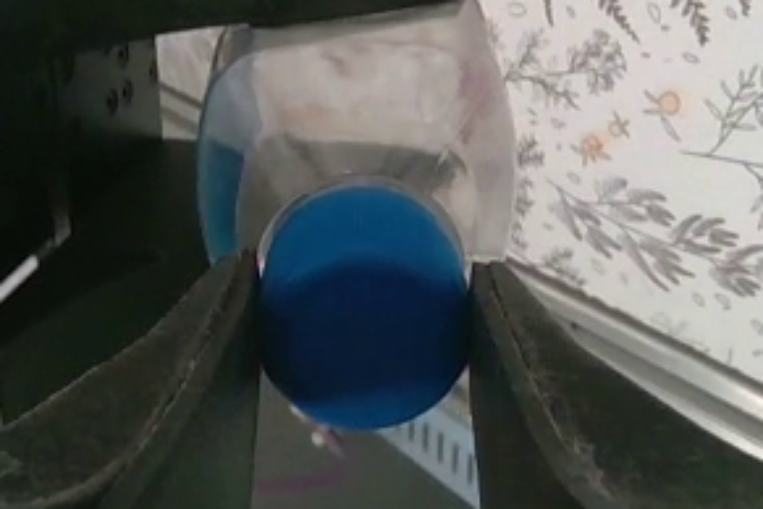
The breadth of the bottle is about 2.3 inches.
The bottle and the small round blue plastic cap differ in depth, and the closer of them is the small round blue plastic cap.
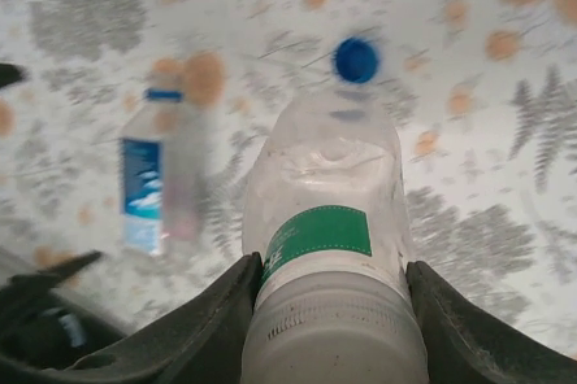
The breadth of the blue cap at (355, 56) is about 1.3 inches.
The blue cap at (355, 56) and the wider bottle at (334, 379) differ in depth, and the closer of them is the wider bottle.
